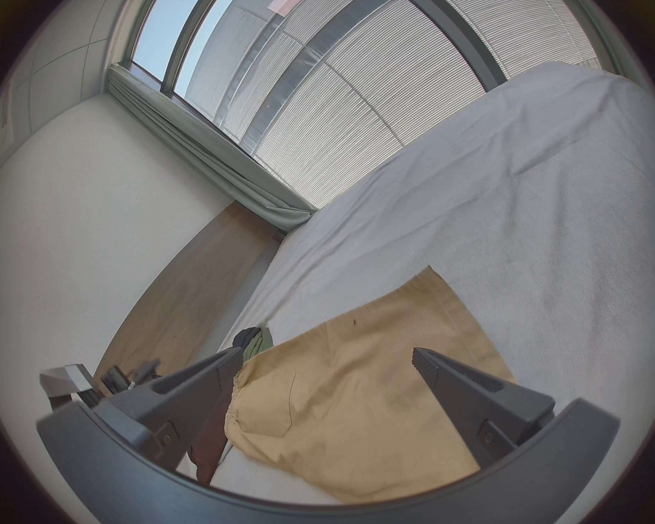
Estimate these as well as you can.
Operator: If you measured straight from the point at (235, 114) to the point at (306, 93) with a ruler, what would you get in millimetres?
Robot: 529mm
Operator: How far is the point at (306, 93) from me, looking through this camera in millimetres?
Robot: 754mm
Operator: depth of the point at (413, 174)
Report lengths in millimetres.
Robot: 481mm
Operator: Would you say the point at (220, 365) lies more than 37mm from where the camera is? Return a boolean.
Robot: True
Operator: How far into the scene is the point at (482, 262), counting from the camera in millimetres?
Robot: 183mm
